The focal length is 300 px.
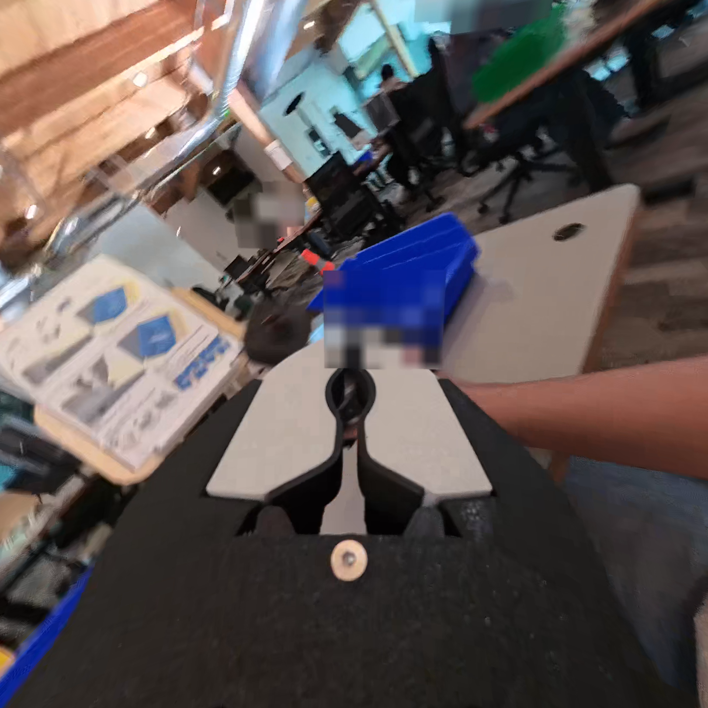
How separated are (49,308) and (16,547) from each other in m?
2.343

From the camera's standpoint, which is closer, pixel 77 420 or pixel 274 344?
pixel 274 344

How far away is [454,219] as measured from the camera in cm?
44.7

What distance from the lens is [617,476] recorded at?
326mm

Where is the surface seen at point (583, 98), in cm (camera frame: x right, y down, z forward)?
(90.6, -100.9, 117.2)

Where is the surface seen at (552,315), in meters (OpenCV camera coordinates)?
(0.218, -0.042, 0.327)

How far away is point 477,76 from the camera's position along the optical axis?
1258 mm

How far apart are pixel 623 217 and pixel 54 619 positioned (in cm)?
88.7

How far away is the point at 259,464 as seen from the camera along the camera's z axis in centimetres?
6.9

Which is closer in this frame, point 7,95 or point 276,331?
point 276,331

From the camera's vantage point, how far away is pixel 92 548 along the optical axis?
301.3 cm

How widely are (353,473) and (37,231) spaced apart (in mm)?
6126

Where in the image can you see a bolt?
(349, 396)

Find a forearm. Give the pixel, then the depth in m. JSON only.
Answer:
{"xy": [574, 406], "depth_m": 0.193}

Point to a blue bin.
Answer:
(413, 260)

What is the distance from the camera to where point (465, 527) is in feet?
0.188

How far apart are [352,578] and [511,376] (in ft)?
1.007

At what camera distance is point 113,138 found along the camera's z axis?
4228 mm

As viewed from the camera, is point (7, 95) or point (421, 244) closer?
point (421, 244)

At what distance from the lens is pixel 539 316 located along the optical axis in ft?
1.109
